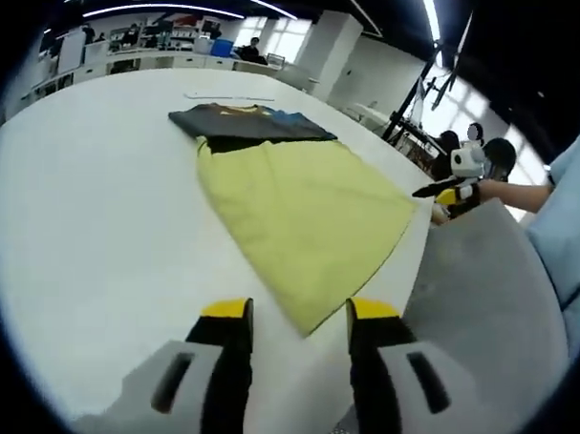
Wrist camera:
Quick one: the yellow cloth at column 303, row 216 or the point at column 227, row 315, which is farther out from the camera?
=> The yellow cloth at column 303, row 216, it's more distant.
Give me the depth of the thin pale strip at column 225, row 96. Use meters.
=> The thin pale strip at column 225, row 96 sits about 0.453 meters away.
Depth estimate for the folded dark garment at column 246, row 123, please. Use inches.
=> Roughly 12.9 inches.
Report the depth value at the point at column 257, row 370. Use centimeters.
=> The point at column 257, row 370 sits about 9.8 centimeters away.
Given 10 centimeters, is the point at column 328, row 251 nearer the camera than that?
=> no
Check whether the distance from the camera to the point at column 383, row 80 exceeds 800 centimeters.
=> no
